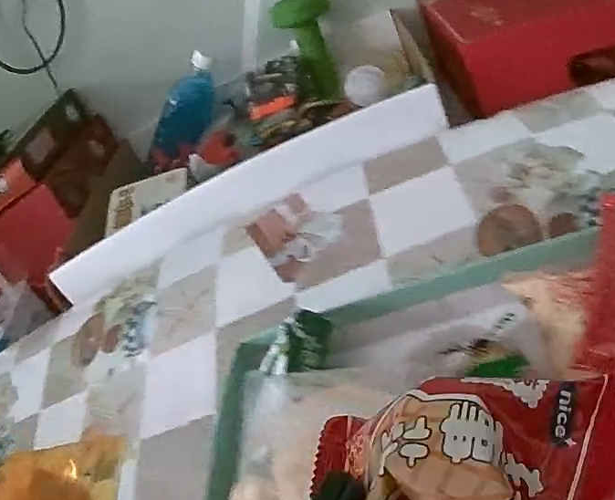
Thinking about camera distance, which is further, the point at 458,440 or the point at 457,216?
the point at 457,216

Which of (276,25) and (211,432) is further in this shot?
(276,25)

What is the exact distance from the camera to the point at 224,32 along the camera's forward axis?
0.711 meters

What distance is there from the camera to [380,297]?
28.5 cm

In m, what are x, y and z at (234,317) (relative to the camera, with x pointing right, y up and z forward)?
(-0.050, -0.044, 0.378)

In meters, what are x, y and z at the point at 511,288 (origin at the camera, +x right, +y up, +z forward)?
(0.092, -0.017, 0.243)

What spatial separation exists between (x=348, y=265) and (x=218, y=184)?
0.175 m

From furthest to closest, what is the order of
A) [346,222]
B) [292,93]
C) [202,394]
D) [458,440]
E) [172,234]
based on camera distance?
1. [292,93]
2. [172,234]
3. [346,222]
4. [202,394]
5. [458,440]

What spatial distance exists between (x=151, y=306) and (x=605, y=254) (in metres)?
0.337

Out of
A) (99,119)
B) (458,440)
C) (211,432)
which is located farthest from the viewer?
(99,119)

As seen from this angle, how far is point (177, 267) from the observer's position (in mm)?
452

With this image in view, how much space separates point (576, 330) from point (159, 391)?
0.894ft

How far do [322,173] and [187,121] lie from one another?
300 mm

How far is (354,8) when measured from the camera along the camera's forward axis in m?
0.690

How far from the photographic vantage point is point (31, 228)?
2.083 feet

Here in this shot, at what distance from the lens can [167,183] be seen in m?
0.621

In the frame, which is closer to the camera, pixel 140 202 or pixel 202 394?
pixel 202 394

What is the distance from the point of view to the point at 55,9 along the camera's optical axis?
672 millimetres

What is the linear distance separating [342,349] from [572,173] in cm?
18.2

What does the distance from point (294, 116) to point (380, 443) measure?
0.581 metres

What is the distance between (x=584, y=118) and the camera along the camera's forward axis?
362mm

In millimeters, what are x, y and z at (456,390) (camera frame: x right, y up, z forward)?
(28, -26, 100)

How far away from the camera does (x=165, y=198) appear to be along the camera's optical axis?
61.1 cm
